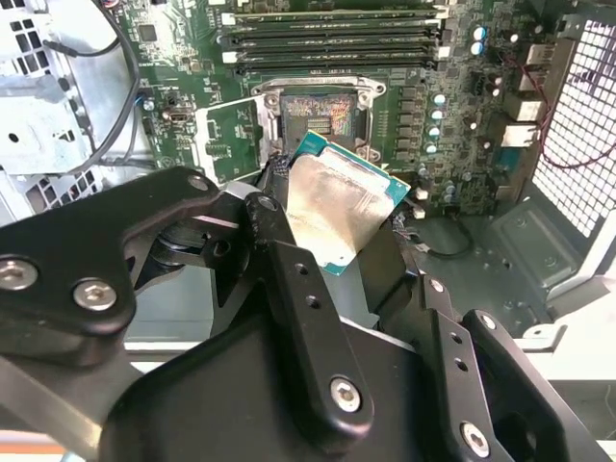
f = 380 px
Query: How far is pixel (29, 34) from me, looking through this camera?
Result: 0.270 metres.
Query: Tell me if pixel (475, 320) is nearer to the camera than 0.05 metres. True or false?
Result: False.
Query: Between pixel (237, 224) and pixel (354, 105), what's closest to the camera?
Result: Pixel (237, 224).
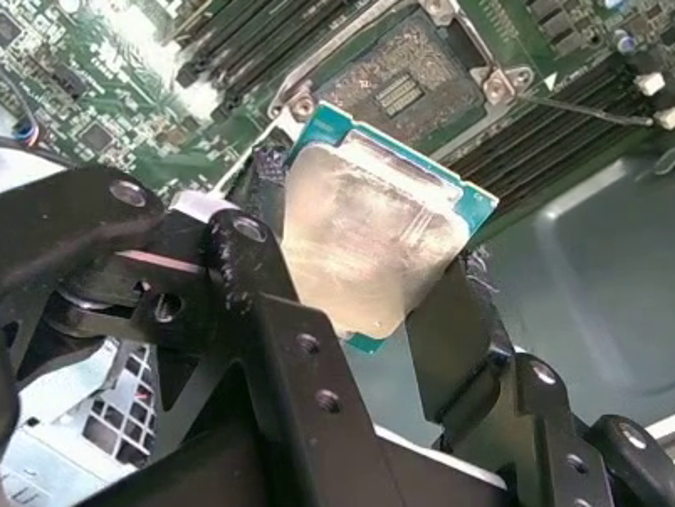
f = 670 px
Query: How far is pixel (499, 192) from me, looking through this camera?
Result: 0.325 metres.
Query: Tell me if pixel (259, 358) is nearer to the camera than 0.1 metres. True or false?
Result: True.
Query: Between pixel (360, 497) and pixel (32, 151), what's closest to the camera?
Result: Pixel (360, 497).
